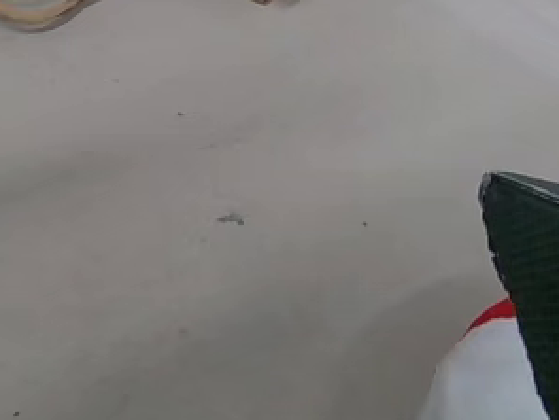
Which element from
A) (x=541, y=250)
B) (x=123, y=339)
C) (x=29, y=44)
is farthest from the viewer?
(x=29, y=44)

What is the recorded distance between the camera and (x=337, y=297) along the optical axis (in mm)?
221

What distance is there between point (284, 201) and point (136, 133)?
56mm

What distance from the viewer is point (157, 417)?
7.36 inches

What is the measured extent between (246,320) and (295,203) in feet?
0.158

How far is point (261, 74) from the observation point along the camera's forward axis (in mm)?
285

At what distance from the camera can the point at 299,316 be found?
21.5 centimetres

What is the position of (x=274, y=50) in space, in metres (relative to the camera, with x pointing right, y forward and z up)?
(-0.002, 0.297, 0.064)

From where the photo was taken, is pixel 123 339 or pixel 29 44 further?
pixel 29 44

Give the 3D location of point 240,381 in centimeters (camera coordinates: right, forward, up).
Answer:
(-1.1, 19.8, -4.3)

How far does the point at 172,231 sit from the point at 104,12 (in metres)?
0.118

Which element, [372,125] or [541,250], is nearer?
[541,250]

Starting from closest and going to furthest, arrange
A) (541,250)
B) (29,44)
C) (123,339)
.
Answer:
(541,250), (123,339), (29,44)

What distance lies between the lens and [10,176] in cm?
22.9

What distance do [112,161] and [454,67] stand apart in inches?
5.78

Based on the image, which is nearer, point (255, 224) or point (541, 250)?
point (541, 250)

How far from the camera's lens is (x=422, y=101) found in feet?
0.948

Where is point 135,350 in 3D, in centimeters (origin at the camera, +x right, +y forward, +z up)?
(-3.8, 19.8, -3.7)

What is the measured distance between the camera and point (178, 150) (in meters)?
0.250

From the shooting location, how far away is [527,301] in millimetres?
99

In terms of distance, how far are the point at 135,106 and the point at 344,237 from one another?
0.284 feet

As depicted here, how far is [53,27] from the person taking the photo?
11.15 inches

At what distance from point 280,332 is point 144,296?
0.126 ft
